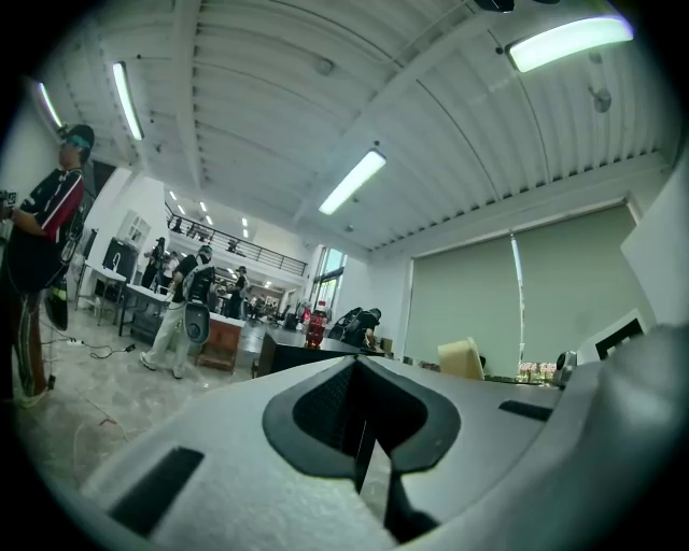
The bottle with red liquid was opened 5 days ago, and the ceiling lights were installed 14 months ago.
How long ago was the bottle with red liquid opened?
5 days ago
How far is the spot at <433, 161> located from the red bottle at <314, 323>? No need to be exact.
1.9 metres
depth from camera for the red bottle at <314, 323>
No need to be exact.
0.5 metres
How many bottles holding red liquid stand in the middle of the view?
Just one
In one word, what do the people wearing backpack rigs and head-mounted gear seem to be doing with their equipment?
Recording
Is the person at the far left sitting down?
No, that person is standing.
